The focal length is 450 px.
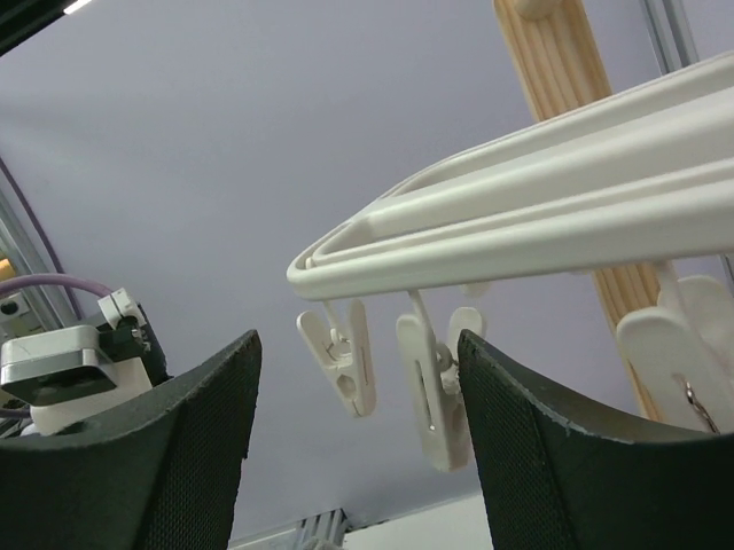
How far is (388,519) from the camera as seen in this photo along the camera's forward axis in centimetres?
76.0

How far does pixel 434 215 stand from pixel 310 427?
26.73 inches

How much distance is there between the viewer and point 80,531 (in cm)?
5.9

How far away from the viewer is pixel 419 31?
61.5 centimetres

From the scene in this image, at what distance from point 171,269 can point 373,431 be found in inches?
17.33

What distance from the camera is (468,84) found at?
2.045 ft

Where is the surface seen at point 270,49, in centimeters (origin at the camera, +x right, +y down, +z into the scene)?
(-13.8, -32.9, 64.8)

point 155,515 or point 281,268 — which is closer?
point 155,515

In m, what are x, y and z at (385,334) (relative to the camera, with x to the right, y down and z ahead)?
(0.034, 0.094, 0.728)

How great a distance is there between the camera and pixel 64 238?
2.512 ft

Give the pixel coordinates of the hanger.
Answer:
(551, 219)

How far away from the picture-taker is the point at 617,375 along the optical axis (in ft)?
2.278

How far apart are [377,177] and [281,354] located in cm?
33.6

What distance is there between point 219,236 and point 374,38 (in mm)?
381

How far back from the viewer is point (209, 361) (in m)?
0.116

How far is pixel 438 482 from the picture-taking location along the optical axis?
2.556 feet

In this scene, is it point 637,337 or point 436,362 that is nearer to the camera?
point 637,337

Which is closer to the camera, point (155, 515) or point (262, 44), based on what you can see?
point (155, 515)
